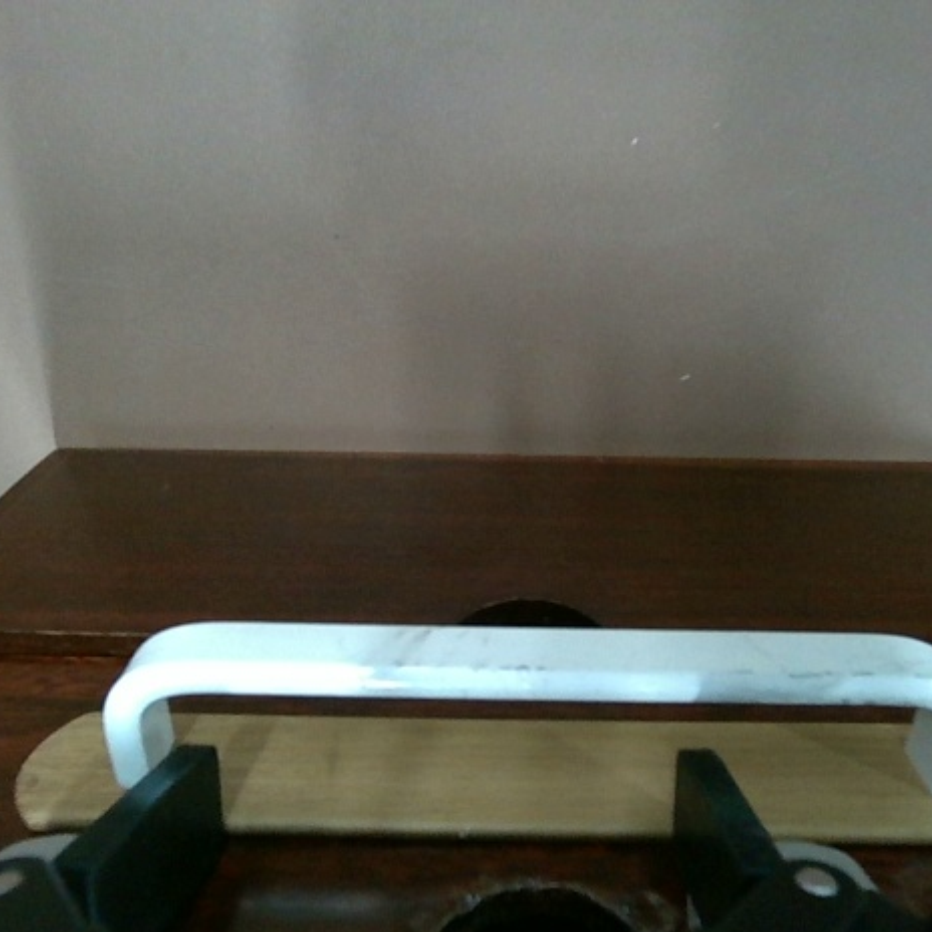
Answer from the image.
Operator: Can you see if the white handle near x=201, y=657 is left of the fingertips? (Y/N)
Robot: Y.
